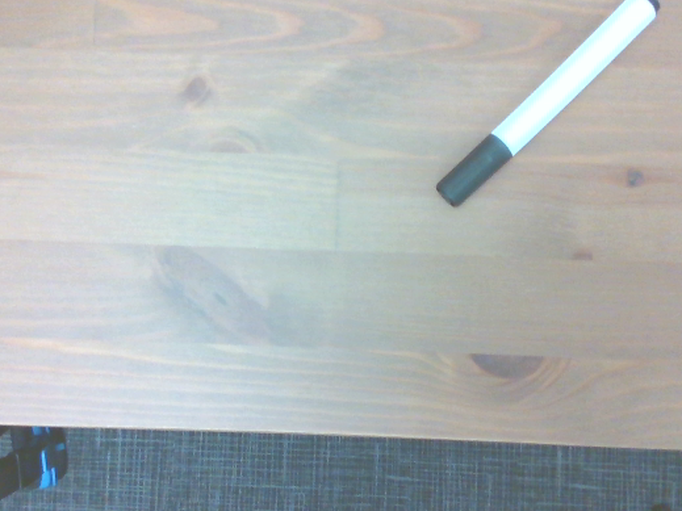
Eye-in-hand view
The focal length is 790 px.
> What is the distance between the camera and the spot at column 463, row 72? Roughly is fine. Write numbers in words.
three hundred ninety-three millimetres
> What's the z-distance of the spot at column 33, row 26 from the camera? Roughly is fine. Write numbers in words.
three hundred eighty-nine millimetres
> How far away does the spot at column 196, row 300 sit from the point where this was shot? Roughly is fine. Write numbers in words.
three hundred eighty-six millimetres
